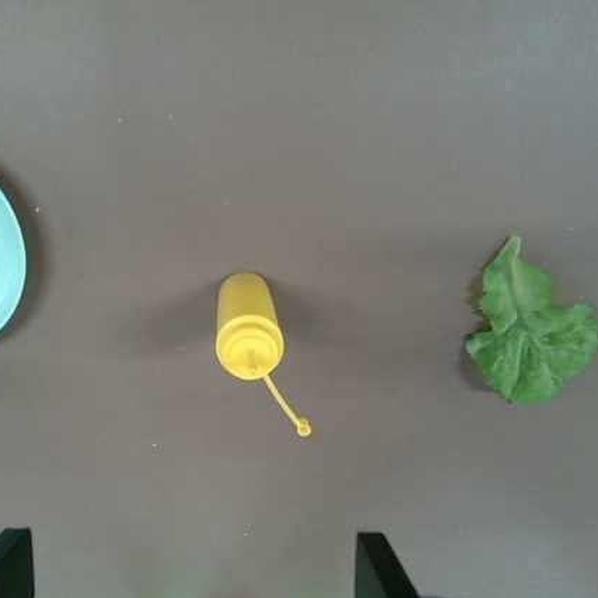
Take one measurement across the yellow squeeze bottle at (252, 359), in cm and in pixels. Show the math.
True span: about 3.9 cm
Edge pixels: (227, 368), (282, 351)
Apparent span = sqrt((282 - 227)^2 + (368 - 351)^2) = 58 px
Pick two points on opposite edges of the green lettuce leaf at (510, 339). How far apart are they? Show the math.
True span: about 8.9 cm
Edge pixels: (481, 369), (551, 298)
Apparent span = sqrt((551 - 481)^2 + (369 - 298)^2) = 100 px
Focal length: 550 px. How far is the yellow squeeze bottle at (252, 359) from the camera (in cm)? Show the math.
Depth = focal length * true span / apparent span = 550 * 3.9 / 58 = 37.0 cm
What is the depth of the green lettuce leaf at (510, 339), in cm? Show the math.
Depth = focal length * true span / apparent span = 550 * 8.9 / 100 = 49.0 cm
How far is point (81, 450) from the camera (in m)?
0.573
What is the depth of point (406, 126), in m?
0.462
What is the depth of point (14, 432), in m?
0.564
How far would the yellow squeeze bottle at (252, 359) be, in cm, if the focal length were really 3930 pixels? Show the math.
Depth = focal length * true span / apparent span = 3930 * 3.9 / 58 = 264.3 cm
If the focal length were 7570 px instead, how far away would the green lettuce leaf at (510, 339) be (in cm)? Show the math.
Depth = focal length * true span / apparent span = 7570 * 8.9 / 100 = 673.7 cm
